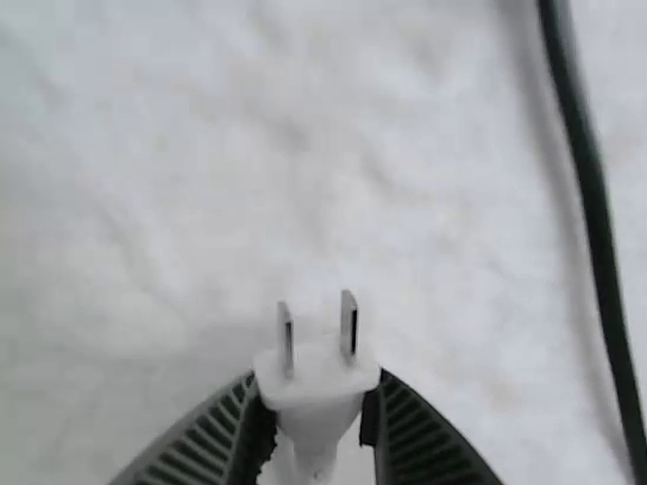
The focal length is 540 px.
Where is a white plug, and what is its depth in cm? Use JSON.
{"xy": [315, 383], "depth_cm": 11.2}
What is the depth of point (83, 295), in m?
0.129
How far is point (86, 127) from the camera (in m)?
0.112
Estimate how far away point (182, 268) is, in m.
0.126
